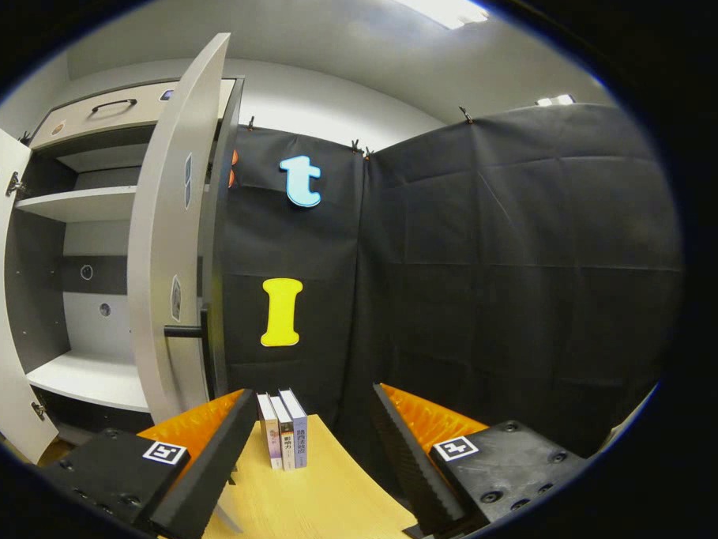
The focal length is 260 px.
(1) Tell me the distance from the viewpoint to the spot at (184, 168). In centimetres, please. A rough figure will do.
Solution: The camera is 16 centimetres from the spot at (184, 168).
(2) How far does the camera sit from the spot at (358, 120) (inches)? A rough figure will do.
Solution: Maybe 56 inches.
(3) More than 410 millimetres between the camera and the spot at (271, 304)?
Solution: yes
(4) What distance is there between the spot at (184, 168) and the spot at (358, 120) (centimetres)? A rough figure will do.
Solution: That's roughly 163 centimetres.
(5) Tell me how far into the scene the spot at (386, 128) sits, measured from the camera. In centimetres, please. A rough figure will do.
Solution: Roughly 158 centimetres.
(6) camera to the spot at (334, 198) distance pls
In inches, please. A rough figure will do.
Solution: That's 46 inches.
